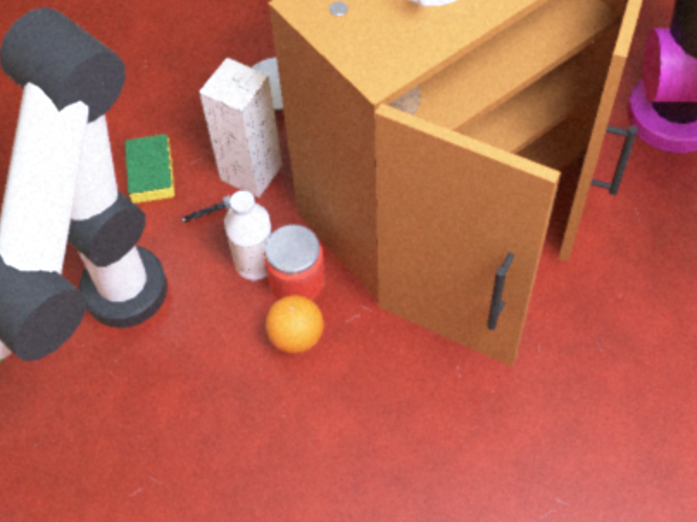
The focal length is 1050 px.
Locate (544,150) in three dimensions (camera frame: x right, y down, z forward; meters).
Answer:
(0.289, -0.163, 1.545)

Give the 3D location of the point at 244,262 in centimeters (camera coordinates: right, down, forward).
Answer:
(-14.2, 0.2, 143.0)

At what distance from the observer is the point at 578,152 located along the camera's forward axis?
1.541 metres

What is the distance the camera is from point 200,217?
4.998ft

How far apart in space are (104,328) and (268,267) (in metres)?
0.247

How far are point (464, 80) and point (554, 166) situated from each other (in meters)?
0.326

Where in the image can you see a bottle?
(247, 235)

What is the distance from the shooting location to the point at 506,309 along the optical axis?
1.267m

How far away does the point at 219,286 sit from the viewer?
1.465 metres

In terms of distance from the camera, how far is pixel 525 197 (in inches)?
41.61

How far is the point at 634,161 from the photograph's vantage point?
154.7cm

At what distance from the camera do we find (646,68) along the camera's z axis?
59.68 inches

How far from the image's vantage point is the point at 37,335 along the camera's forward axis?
1046 millimetres

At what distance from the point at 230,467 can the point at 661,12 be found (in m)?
1.000
